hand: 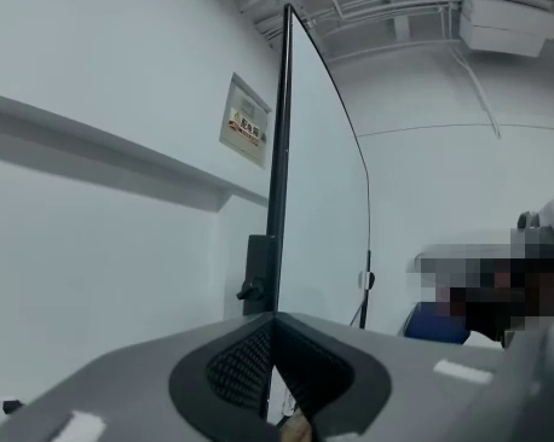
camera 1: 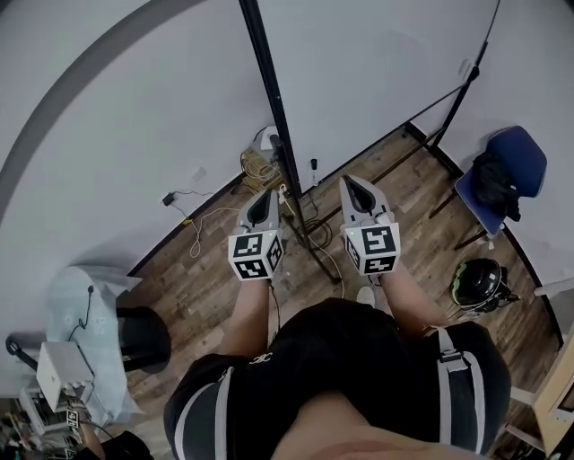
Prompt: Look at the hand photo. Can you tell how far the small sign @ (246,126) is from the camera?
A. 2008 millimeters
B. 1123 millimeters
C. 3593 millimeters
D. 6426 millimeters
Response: B. 1123 millimeters

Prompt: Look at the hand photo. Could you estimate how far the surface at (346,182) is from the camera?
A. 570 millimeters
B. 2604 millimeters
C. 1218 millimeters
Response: A. 570 millimeters

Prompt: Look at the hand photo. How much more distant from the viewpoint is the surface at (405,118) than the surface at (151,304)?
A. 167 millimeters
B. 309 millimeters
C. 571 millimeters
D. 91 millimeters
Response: C. 571 millimeters

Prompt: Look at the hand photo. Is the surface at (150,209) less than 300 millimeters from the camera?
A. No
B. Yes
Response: A. No

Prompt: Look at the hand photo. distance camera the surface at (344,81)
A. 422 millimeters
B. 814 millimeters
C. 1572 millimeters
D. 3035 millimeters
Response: C. 1572 millimeters

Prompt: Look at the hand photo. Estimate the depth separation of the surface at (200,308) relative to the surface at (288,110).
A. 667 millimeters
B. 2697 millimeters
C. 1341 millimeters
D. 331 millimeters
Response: A. 667 millimeters

